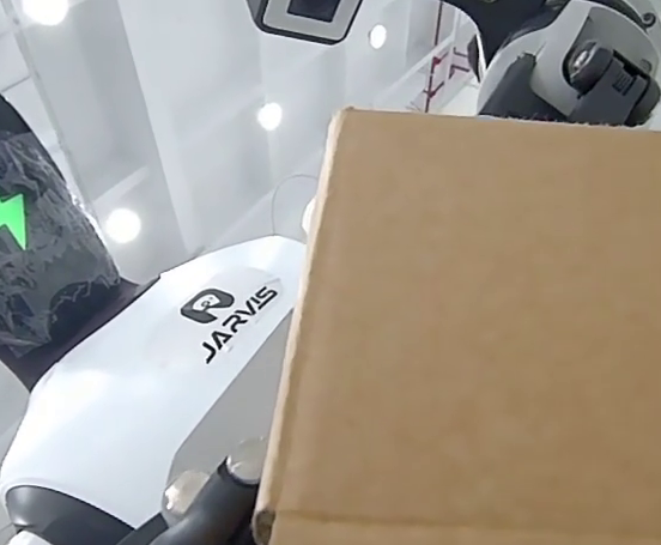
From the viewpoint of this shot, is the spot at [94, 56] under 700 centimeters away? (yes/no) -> Yes
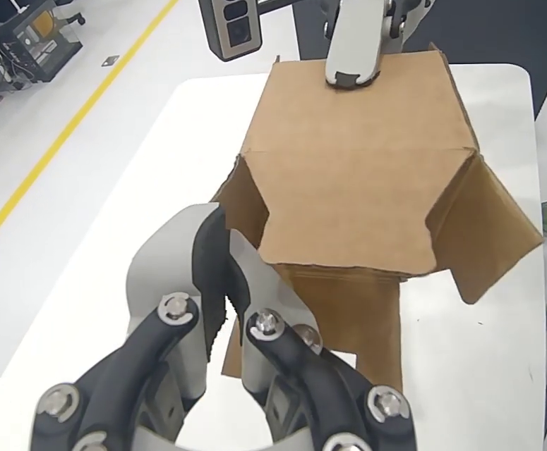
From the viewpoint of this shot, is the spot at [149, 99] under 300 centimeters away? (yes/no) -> Yes
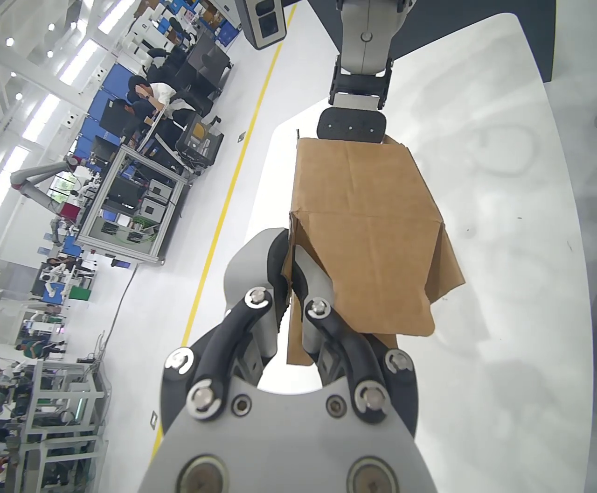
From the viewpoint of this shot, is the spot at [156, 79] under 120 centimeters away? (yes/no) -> No
